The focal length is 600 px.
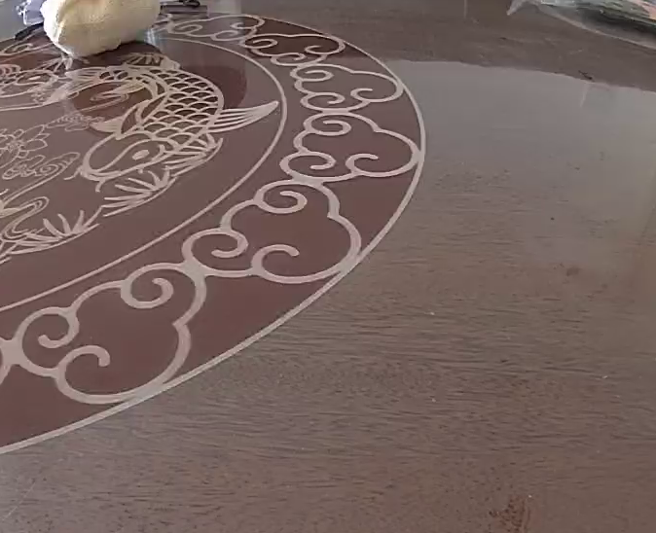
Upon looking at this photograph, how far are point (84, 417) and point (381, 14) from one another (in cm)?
31.0

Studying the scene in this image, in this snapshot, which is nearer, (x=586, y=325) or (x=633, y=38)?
(x=586, y=325)

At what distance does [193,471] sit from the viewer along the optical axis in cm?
12.4

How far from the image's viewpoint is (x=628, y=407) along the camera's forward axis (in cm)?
13.9

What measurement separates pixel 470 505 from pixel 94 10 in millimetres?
283

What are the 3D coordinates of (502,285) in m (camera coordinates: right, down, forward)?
(0.051, 0.004, 0.171)

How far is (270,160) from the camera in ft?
0.714

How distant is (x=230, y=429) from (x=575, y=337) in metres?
0.097

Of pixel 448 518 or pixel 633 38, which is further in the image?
pixel 633 38

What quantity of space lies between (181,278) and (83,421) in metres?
0.053

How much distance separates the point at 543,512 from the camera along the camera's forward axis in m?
0.118

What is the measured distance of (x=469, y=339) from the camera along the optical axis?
0.155m

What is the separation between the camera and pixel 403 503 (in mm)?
120

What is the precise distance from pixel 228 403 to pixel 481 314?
7.3cm

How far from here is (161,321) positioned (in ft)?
0.518

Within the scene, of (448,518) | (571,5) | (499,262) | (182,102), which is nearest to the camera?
(448,518)

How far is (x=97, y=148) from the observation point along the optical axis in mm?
229

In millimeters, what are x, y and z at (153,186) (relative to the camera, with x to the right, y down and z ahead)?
(-61, -30, 207)

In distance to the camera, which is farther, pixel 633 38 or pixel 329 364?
pixel 633 38

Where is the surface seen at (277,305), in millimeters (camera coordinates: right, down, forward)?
(-14, 11, 163)

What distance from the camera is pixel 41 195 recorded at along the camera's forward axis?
20.6cm

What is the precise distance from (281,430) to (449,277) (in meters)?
0.070

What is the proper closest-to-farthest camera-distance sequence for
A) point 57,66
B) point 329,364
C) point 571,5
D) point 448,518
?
point 448,518 < point 329,364 < point 57,66 < point 571,5
